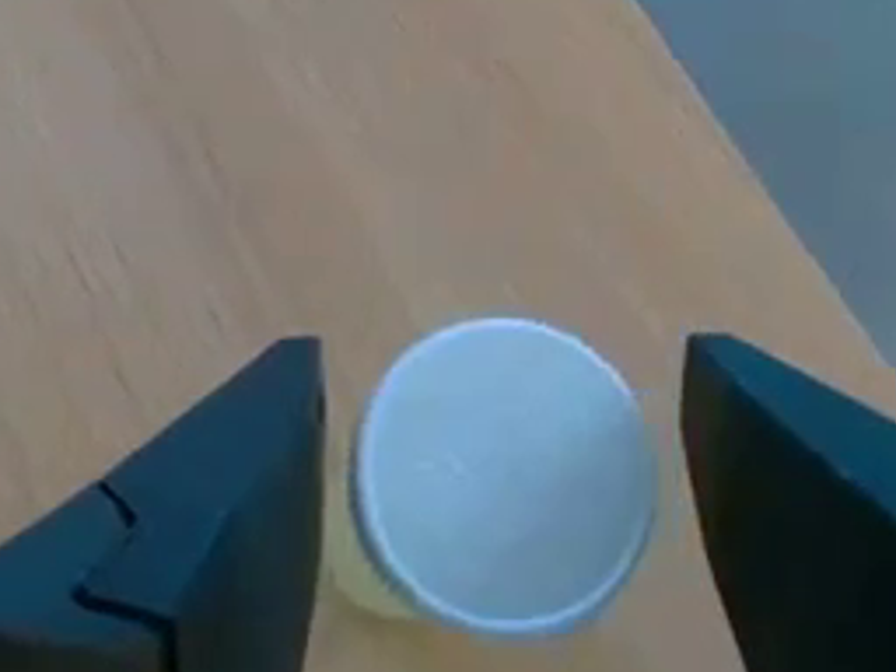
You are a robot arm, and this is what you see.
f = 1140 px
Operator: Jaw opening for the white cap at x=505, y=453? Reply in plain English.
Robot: 25 millimetres wide.
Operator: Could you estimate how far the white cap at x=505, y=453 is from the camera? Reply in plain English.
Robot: 94 millimetres, roughly.
